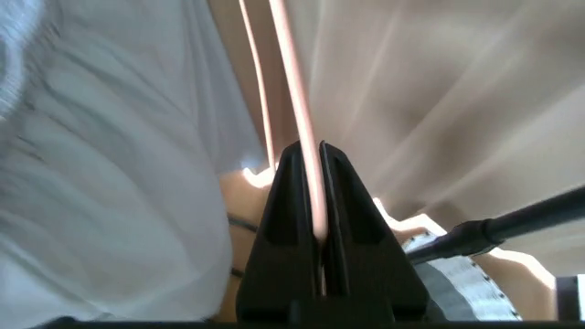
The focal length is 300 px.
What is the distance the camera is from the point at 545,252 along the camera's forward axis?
0.916 m

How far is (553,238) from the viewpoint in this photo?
834mm

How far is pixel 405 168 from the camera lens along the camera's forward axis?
0.761m

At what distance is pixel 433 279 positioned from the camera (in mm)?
691

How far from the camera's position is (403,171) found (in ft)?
2.561

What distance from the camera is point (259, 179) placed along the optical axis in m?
1.023
